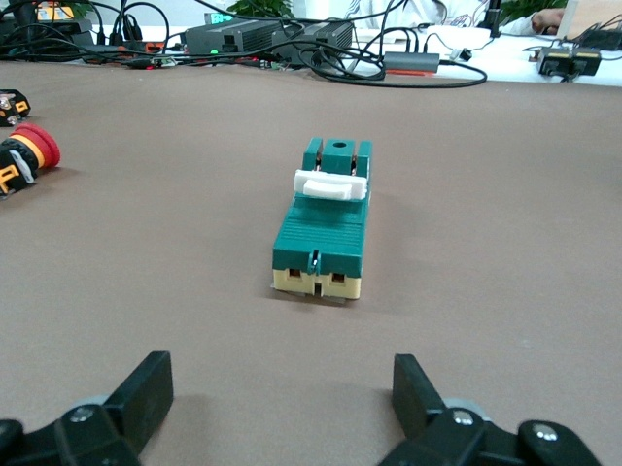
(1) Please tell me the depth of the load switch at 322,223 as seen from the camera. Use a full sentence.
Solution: The load switch at 322,223 lies at roughly 198 millimetres from the camera.
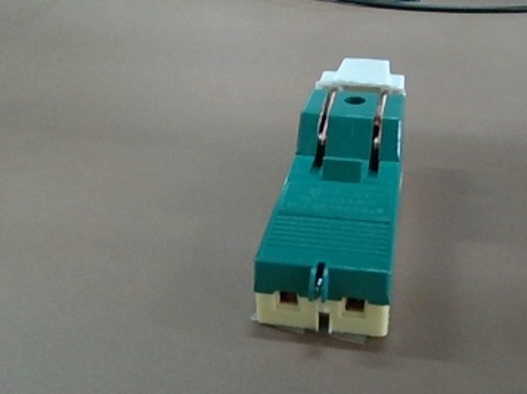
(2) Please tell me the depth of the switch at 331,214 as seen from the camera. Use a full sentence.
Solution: The switch at 331,214 lies at roughly 201 millimetres from the camera.
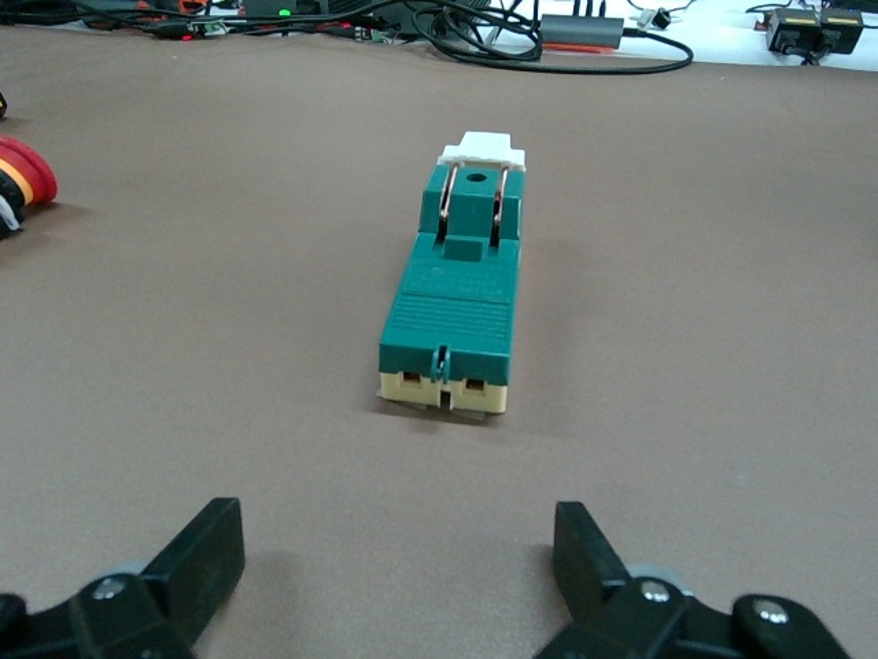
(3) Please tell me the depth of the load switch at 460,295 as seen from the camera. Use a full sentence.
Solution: The load switch at 460,295 lies at roughly 193 millimetres from the camera.
